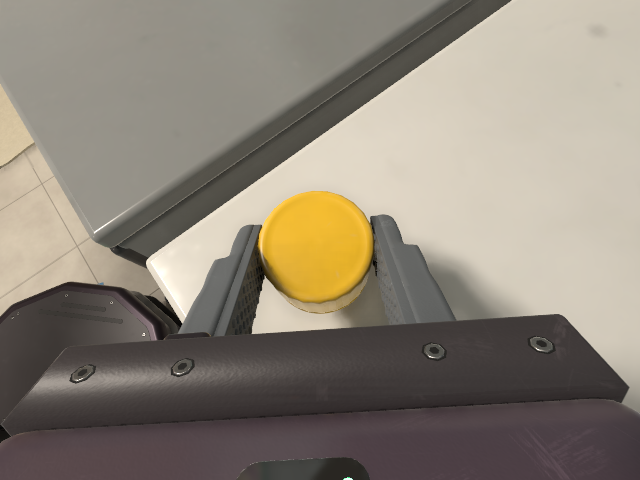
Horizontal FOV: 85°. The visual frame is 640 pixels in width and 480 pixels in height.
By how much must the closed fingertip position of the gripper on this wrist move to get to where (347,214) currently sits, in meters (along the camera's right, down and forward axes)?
(0.013, -0.010, -0.018)

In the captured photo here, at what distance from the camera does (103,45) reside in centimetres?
27.9

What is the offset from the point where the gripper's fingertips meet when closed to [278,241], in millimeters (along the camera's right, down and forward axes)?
(-16, 1, -20)

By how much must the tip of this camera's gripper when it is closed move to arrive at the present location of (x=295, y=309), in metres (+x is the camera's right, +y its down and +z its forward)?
(-0.013, 0.041, 0.039)

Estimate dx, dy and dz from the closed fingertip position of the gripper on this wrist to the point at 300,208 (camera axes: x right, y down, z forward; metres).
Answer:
(-0.007, -0.013, -0.016)

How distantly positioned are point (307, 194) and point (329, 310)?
55mm

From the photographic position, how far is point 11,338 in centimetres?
80.7

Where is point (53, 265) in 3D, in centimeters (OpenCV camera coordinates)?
(-87.1, 8.3, 114.1)

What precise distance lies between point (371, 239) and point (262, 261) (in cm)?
4.5

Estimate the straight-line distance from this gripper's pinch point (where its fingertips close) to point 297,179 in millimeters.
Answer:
78

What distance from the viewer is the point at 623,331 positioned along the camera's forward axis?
0.620 feet

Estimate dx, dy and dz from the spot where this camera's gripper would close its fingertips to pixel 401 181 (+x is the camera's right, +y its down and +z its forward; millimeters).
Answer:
(54, -37, 61)

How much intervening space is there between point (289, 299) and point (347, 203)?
0.154ft

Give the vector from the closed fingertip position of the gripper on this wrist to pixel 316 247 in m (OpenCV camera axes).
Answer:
(0.000, 0.004, -0.022)

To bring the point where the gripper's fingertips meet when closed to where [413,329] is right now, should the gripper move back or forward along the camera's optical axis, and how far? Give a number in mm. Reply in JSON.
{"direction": "back", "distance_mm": 89}

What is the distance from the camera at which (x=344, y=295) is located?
0.452ft

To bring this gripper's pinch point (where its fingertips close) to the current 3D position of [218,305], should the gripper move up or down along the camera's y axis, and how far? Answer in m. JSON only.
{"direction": "down", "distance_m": 0.021}

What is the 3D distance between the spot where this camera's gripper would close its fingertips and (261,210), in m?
0.073

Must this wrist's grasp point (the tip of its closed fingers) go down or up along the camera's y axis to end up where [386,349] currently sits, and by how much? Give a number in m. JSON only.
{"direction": "down", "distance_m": 0.023}

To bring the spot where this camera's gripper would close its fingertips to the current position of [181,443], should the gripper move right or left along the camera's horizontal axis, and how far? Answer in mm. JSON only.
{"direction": "left", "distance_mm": 21}
